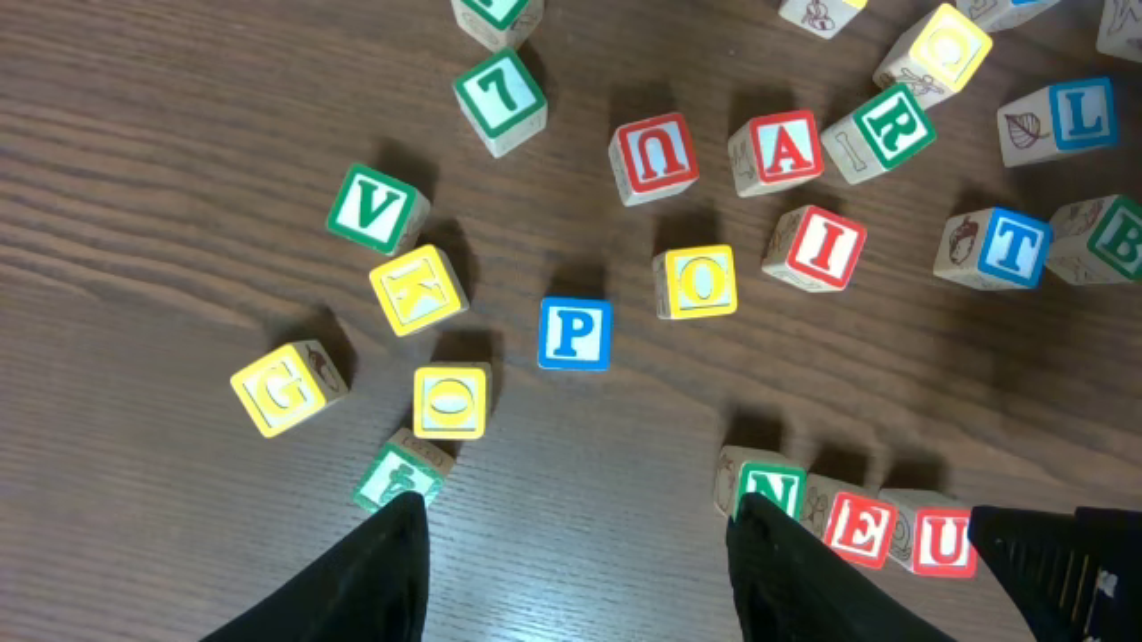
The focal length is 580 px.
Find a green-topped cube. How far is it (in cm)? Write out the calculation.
Position in the image: (502, 98)
Endpoints: (478, 66), (526, 138)
Size in pixels = sqrt((526 - 478)^2 + (138 - 66)^2) = 87 px
Physical size ≈ 3.6 cm
Distance = focal length * physical size / size in pixels = 580 * 3.6 / 87 = 24.0 cm
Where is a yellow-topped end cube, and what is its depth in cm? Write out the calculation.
Position in the image: (450, 395)
Endpoints: (414, 402), (489, 402)
Size in pixels = 489 - 414 = 75 px
Physical size ≈ 3.1 cm
Distance = focal length * physical size / size in pixels = 580 * 3.1 / 75 = 24.0 cm
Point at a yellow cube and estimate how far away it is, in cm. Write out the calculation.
Position in the image: (288, 384)
Endpoints: (270, 354), (307, 416)
Size in pixels = sqrt((307 - 270)^2 + (416 - 354)^2) = 72 px
Physical size ≈ 2.9 cm
Distance = focal length * physical size / size in pixels = 580 * 2.9 / 72 = 23.4 cm
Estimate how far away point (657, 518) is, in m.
0.280
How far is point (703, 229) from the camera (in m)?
0.279
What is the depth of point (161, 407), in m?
0.265
